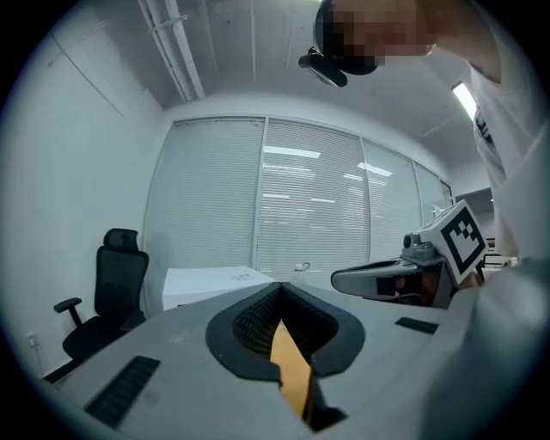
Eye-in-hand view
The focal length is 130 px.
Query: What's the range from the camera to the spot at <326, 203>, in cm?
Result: 112.2 centimetres.
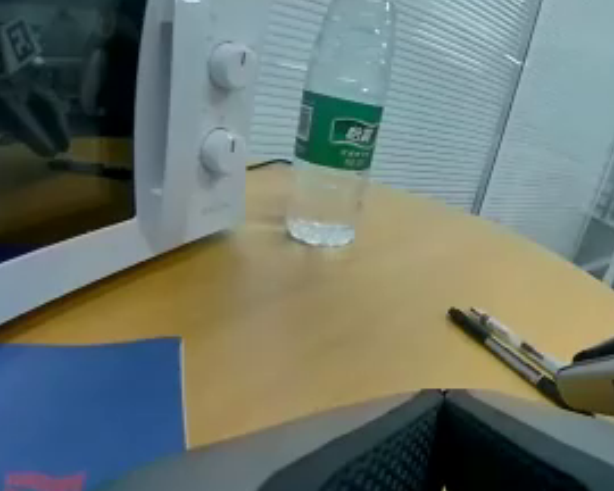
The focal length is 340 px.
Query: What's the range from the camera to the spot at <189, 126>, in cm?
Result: 26.2 centimetres.
